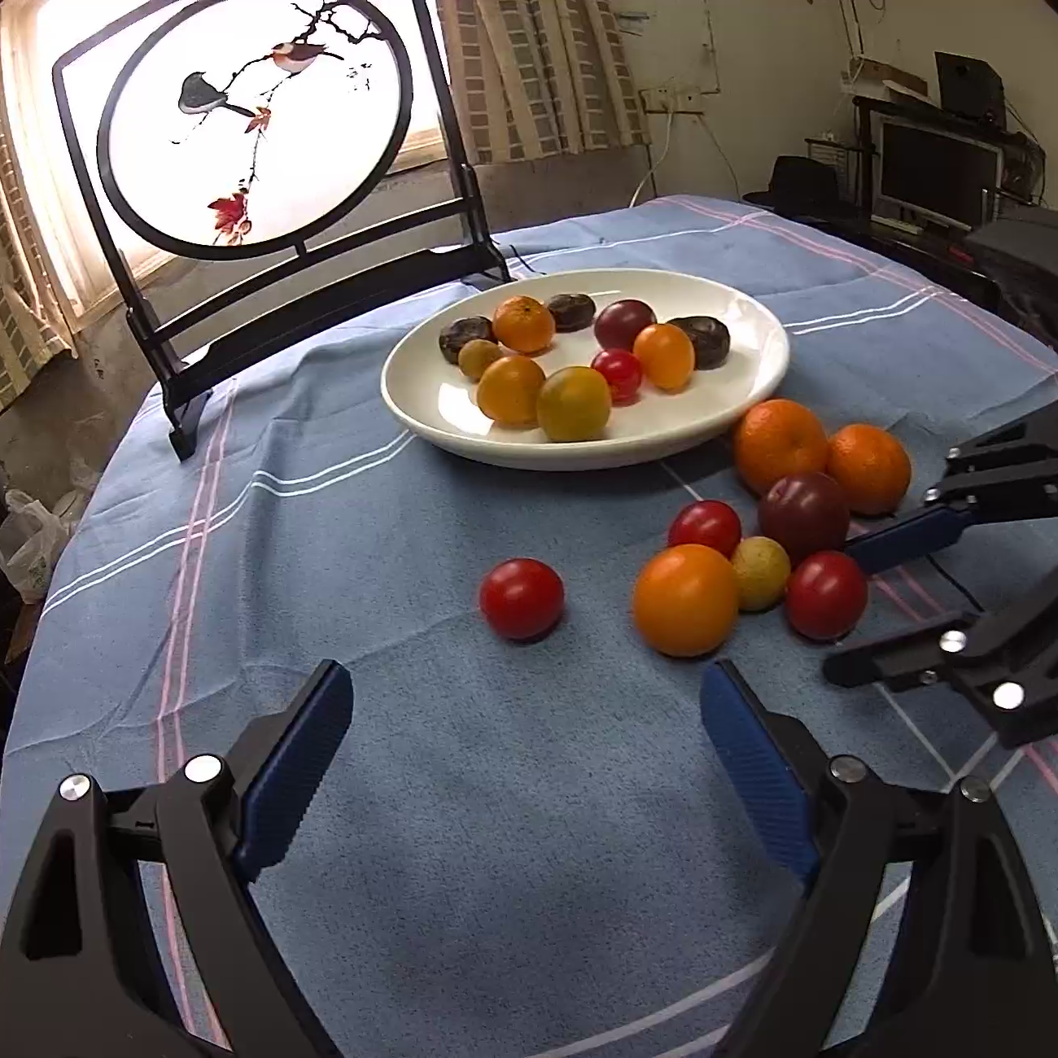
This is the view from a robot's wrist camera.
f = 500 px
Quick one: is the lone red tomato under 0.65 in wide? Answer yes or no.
no
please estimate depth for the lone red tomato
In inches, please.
6.9 in
